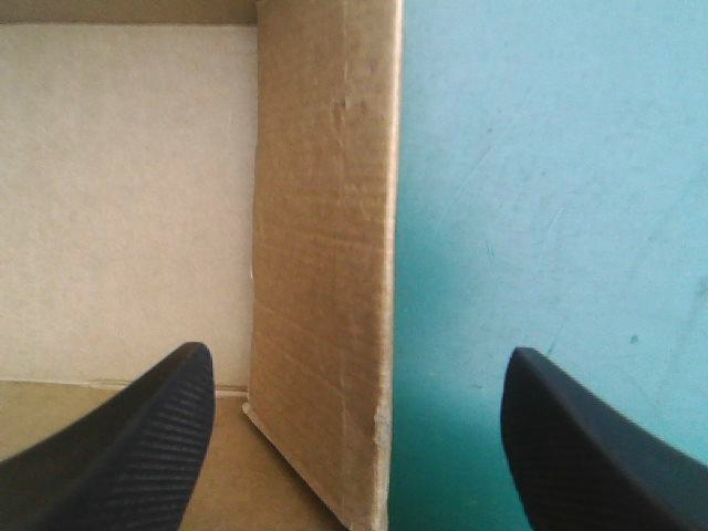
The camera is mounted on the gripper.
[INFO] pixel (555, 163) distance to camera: 24 cm
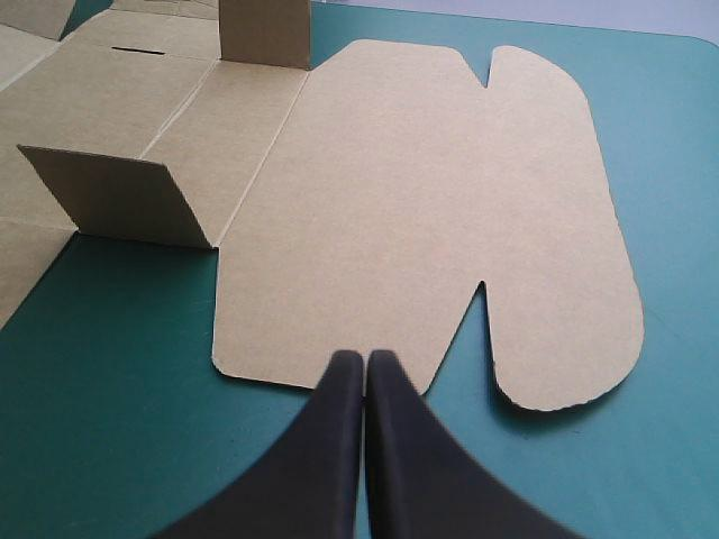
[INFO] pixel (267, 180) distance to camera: 43 cm
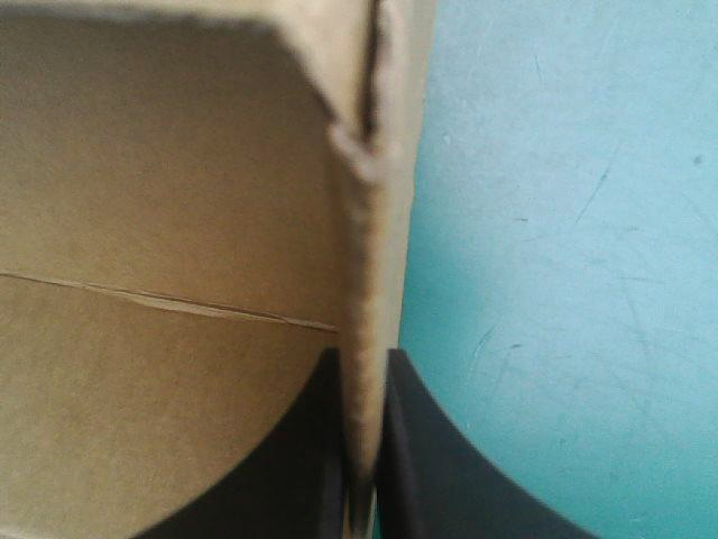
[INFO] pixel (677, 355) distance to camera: 23 cm
